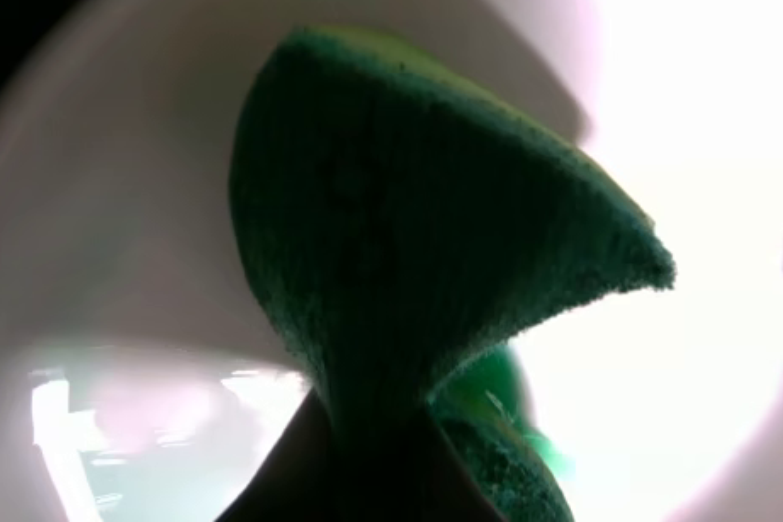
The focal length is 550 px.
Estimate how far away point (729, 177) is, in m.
0.120
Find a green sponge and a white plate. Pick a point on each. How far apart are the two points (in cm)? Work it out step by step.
Green sponge: at (435, 226), depth ≈ 7.9 cm
White plate: at (715, 39), depth ≈ 10.8 cm
Difference across the image ≈ 7.0 cm
Depth difference = 10.8 − 7.9 = 2.9 cm
Straight-line distance = √(difference across the image² + depth difference²) = √(7.0² + 2.9²) = 7.6 cm
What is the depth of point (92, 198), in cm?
8.7
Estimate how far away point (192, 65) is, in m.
0.083
